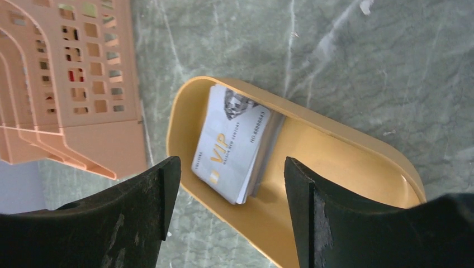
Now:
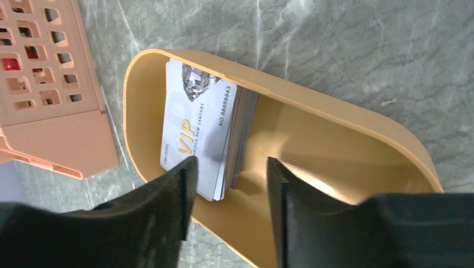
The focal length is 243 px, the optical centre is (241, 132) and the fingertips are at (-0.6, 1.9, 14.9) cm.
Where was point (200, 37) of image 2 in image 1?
[238, 68]
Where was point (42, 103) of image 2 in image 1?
[94, 110]
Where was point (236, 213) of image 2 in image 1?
[254, 217]
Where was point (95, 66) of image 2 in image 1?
[139, 83]
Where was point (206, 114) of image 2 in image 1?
[240, 131]
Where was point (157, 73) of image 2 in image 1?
[201, 95]
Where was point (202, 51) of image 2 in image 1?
[240, 79]
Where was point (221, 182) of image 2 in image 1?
[245, 188]
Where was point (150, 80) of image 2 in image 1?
[195, 99]
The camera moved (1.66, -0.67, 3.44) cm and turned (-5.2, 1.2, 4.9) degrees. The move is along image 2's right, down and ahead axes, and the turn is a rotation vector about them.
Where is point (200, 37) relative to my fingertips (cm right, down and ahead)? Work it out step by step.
Same point in image 1: (238, 68)
Lens distortion: small
Corrected for the turn = (238, 68) rotated by (5.2, -1.2, -4.9) degrees = (226, 44)
Parallax in x = 226 − 200 = 26 px
Pixels from centre = 226 − 241 = -15 px
Depth = (focal length × move right − pixels from centre × move ahead) ÷ parallax = (243 × 1.66 − (-15) × 3.44) ÷ 26 = (403.38 − (-51.6)) ÷ 26 = 454.98 ÷ 26 = 17.5 cm
Right of the camera = (x − centre x) × depth ÷ focal length = (200 − 241) × 17.5 ÷ 243 = -3.0 cm
Down from the camera = (y − centre y) × depth ÷ focal length = (37 − 132) × 17.5 ÷ 243 = -6.8 cm
Offset = (right, down, depth) − fingertips = (-3.0, -6.8, 17.5) − (-0.6, 1.9, 14.9) = (-2.4, -8.7, 2.6) cm
Is that point where the fingertips would close? no
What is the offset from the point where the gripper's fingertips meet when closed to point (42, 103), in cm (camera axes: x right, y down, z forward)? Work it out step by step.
Same point in image 1: (94, 110)
Lens distortion: small
Corrected for the turn = (94, 110) rotated by (5.2, -1.2, -4.9) degrees = (83, 100)
Parallax in x = 83 − 42 = 41 px
Pixels from centre = 83 − 241 = -158 px
Depth = (focal length × move right − pixels from centre × move ahead) ÷ parallax = (243 × 1.66 − (-158) × 3.44) ÷ 41 = (403.38 − (-543.52)) ÷ 41 = 946.9 ÷ 41 = 23.1 cm
Right of the camera ≈ -19.2 cm
Down from the camera ≈ -2.9 cm
Offset = (right, down, depth) − fingertips = (-19.2, -2.9, 23.1) − (-0.6, 1.9, 14.9) = (-18.6, -4.8, 8.2) cm
Is that point where the fingertips would close? no
